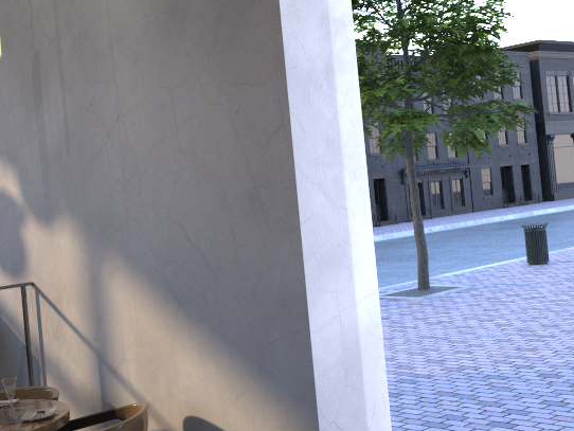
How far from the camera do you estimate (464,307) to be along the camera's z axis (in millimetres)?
13346

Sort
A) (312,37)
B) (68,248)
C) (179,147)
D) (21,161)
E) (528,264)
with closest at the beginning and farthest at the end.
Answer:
(312,37), (179,147), (68,248), (21,161), (528,264)

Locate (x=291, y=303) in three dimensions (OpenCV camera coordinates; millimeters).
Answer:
(26, 438, 4742)

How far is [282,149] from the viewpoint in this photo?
4687 millimetres

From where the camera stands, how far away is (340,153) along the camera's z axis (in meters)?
4.83

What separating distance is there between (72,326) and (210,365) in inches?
62.6

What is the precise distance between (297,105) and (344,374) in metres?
1.38

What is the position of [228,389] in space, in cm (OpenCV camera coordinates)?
(-32, 95, 523)

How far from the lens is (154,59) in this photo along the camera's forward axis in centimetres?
551

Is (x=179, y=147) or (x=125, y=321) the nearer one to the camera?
(x=179, y=147)

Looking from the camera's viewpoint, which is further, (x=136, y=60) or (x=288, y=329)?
(x=136, y=60)

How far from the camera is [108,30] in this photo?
19.2 feet

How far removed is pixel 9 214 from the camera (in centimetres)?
718

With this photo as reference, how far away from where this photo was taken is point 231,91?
496 cm

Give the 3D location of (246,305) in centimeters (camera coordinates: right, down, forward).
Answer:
(-21, 47, 503)

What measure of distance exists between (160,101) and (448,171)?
36044 mm

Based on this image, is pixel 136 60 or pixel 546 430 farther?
pixel 546 430

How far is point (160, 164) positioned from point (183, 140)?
29 centimetres

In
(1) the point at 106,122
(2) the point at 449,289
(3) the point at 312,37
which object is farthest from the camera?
(2) the point at 449,289

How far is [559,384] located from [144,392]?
400cm

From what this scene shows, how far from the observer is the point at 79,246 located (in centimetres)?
638

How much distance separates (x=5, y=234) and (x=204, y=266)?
8.43 ft

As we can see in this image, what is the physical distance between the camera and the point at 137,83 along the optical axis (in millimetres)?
5664
